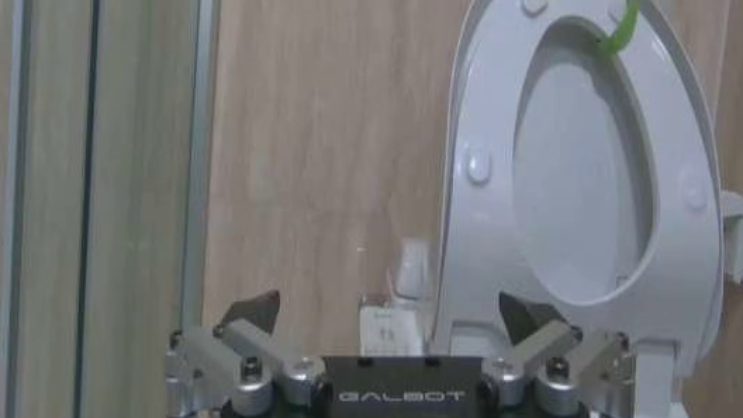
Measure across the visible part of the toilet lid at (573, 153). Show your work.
Actual size ≈ 36.9 cm
Endpoints: (448, 145), (715, 162)
Size in the image = √((715 − 448)² + (162 − 145)²) = 268 px
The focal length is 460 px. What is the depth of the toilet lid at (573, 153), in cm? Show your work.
Distance = focal length × actual size / size in the image = 460 × 36.9 / 268 = 63.3 cm
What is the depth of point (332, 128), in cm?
89.6
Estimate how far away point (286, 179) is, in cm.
90.3
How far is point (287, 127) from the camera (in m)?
0.889
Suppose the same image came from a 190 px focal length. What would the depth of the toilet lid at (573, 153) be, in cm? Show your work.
Distance = focal length × actual size / size in the image = 190 × 36.9 / 268 = 26.2 cm
